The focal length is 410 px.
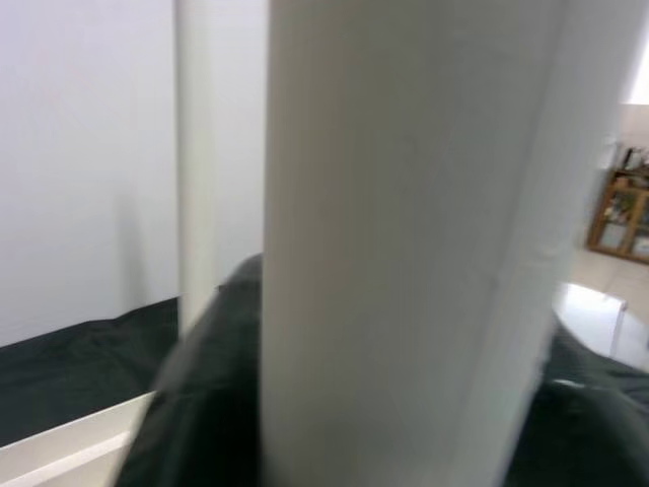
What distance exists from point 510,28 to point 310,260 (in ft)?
0.123

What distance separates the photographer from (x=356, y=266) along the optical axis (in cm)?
5.5

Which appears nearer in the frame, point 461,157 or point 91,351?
point 461,157

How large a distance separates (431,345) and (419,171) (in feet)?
0.080

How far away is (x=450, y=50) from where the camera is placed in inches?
1.87

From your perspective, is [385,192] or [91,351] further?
[91,351]

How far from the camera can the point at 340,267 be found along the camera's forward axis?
5.6 cm

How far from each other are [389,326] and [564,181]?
3.1 cm

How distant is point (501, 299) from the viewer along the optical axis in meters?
0.058

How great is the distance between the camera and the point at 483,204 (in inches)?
2.05

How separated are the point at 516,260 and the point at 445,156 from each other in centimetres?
1.9

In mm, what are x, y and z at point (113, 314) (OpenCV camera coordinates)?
(-274, 89, 513)

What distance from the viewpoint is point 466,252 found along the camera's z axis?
0.054m

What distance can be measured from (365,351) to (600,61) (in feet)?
0.159

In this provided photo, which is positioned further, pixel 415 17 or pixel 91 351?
pixel 91 351

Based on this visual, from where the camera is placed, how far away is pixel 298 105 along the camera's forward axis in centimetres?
5.5

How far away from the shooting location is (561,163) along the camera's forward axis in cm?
5.4

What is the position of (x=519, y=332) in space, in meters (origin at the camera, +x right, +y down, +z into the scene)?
(0.028, 0.013, 0.061)

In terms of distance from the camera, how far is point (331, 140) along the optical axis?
53 mm

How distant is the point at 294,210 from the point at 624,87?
49 mm

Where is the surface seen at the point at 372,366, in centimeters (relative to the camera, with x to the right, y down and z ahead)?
(0.6, 1.8, 5.9)
